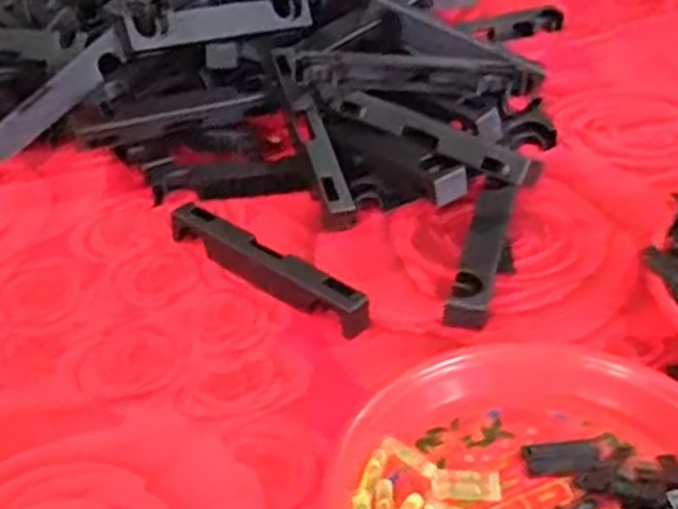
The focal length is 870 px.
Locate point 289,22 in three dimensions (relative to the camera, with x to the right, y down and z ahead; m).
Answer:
(-0.051, -0.226, 0.872)

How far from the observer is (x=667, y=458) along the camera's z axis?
0.548m

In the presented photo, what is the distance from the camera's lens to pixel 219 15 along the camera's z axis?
836 mm

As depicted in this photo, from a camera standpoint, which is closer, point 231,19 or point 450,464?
point 450,464

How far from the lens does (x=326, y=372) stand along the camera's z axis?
0.618 meters

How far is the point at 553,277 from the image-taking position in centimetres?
69.2

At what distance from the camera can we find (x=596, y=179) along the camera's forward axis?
80.4 centimetres

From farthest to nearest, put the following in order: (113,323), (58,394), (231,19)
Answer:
(231,19)
(113,323)
(58,394)

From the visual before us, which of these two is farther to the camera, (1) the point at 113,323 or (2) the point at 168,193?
(2) the point at 168,193

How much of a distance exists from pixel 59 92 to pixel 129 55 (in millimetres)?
72

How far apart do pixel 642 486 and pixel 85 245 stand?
481mm

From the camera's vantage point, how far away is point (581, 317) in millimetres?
657

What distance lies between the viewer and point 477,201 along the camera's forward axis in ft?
2.422

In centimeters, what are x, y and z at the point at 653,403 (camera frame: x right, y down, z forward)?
(19.7, 9.5, 56.3)

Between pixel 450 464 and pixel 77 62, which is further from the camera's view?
pixel 77 62

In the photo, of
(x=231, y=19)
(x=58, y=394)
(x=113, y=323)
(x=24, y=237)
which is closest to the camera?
(x=58, y=394)

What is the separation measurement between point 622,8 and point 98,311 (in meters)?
0.767

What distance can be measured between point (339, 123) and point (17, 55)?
0.331 meters

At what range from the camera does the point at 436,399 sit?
0.517 metres

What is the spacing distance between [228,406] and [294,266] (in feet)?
0.414

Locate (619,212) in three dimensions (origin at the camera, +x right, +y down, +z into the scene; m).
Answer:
(0.235, -0.034, 0.768)

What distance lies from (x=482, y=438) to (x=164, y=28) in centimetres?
47.6

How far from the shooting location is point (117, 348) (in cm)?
64.6
